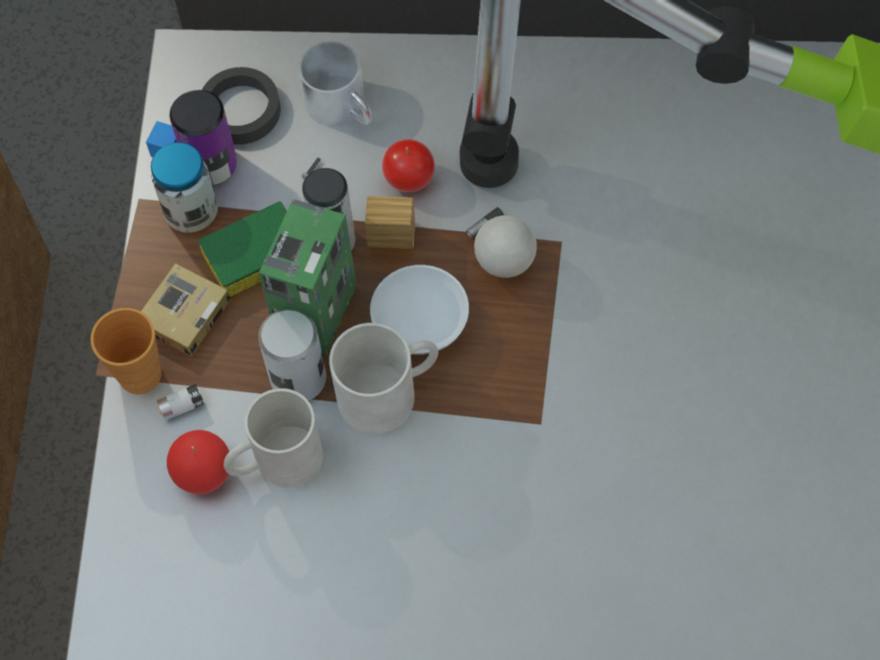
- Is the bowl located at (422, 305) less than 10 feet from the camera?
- Yes
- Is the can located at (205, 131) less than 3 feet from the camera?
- No
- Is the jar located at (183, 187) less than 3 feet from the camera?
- No
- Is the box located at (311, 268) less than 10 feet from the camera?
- Yes
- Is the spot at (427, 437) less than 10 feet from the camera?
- Yes
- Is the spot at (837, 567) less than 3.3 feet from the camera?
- No
